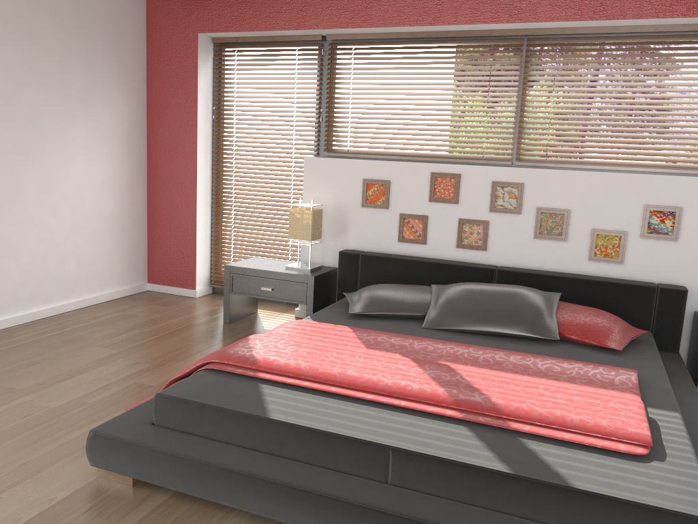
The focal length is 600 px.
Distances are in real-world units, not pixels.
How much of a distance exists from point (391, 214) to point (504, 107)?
106 cm

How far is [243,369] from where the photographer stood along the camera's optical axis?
2472 mm

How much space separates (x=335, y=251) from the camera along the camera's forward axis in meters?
4.40

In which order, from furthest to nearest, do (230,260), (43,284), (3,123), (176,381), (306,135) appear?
(230,260), (306,135), (43,284), (3,123), (176,381)

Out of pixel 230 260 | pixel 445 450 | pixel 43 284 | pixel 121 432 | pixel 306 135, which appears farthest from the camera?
pixel 230 260

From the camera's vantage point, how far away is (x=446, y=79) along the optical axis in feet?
13.8

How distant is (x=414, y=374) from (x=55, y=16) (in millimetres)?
3472

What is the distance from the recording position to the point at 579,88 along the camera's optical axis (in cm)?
392

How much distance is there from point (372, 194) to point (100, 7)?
2.41 meters

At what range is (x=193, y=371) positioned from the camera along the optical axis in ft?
8.56

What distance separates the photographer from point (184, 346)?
377 cm

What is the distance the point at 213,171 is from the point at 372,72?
1558mm

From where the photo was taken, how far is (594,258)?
12.3 ft

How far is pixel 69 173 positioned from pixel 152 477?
2920 millimetres

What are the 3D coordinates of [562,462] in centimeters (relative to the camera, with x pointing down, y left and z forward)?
(62, -66, 186)

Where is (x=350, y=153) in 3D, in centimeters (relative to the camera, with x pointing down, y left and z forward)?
(-82, -1, 458)

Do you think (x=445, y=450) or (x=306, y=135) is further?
(x=306, y=135)

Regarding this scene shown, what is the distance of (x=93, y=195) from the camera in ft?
14.9

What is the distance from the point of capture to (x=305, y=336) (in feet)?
9.70

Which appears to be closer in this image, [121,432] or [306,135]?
[121,432]

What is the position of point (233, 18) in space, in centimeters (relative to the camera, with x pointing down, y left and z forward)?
(-183, 87, 456)

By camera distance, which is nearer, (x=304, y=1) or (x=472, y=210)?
(x=472, y=210)

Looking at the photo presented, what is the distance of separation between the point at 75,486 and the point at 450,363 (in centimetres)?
155
